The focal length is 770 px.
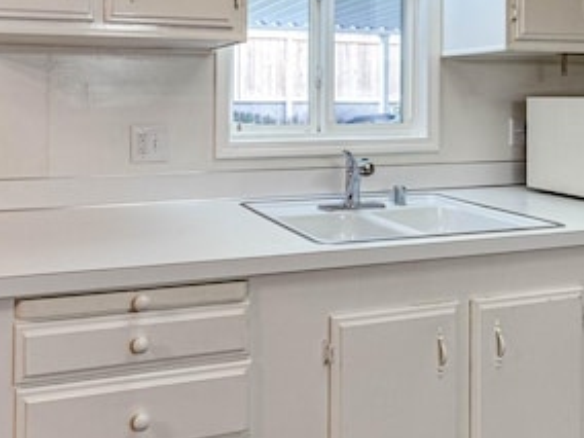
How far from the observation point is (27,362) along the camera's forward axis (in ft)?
5.14

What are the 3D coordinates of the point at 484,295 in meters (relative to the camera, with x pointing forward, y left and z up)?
(1.97, -0.50, -0.20)

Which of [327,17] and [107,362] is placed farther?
[327,17]

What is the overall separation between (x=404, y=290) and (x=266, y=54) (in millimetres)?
1148

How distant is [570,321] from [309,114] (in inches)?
46.3

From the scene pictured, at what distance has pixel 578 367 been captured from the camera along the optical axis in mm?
2089

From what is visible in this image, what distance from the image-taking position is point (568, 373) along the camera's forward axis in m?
2.07

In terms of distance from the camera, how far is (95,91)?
7.78 ft

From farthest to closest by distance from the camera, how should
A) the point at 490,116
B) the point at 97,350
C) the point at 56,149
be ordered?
the point at 490,116 → the point at 56,149 → the point at 97,350

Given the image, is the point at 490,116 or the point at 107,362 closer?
the point at 107,362

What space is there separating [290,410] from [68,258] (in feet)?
2.00

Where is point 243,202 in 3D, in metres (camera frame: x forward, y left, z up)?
(2.50, 0.16, 0.05)

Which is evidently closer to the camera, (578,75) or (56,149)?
(56,149)

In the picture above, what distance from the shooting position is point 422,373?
1908 millimetres

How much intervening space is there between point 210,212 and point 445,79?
1.10 m

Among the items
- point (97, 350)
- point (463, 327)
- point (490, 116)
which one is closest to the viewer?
point (97, 350)

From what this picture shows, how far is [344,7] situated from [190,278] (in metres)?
1.49

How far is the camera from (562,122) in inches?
104

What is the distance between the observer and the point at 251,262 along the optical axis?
67.0 inches

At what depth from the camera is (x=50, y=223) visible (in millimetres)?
2117

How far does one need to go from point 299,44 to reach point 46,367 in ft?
5.11

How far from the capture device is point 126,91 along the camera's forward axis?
2403mm

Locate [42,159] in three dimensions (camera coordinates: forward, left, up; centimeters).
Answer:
(233, 75, 18)
